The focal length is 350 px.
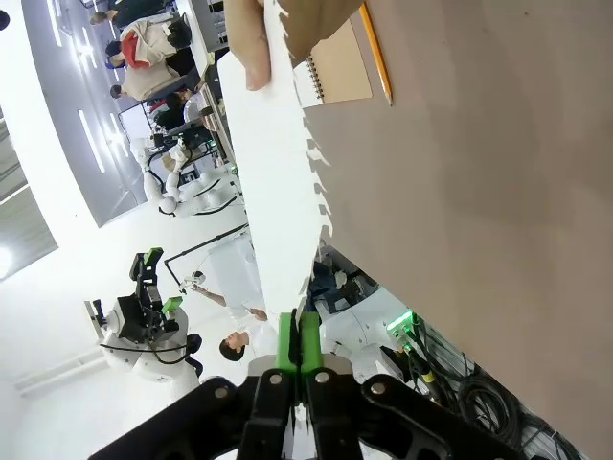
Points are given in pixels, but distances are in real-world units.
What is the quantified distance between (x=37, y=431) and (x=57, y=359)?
0.901 metres

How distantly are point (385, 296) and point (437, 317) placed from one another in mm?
430

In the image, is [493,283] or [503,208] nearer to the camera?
[503,208]

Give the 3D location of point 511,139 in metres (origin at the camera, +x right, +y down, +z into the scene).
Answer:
(0.153, -0.074, 0.222)

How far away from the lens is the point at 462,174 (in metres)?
0.298

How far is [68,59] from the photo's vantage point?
3.127 metres

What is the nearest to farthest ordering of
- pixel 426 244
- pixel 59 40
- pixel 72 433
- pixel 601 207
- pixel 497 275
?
pixel 601 207, pixel 497 275, pixel 426 244, pixel 72 433, pixel 59 40

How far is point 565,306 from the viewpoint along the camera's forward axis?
8.92 inches

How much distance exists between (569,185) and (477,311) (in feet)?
0.694

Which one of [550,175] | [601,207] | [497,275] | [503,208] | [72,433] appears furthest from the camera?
[72,433]

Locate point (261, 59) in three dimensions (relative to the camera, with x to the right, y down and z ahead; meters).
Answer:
(-0.024, -0.093, 0.165)

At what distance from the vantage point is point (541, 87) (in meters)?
0.175

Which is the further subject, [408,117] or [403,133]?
[403,133]

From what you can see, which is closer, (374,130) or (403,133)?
(403,133)

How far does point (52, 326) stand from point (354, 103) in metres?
3.957

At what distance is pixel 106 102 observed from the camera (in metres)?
3.634

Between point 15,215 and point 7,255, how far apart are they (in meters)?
0.479

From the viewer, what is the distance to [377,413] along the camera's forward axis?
3.55 inches

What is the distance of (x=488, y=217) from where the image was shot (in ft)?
0.944

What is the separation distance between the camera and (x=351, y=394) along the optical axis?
96mm

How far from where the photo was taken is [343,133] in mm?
502

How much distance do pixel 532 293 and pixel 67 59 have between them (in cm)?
474.8

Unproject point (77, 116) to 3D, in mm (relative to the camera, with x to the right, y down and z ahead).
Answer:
(-2687, -1425, 3282)
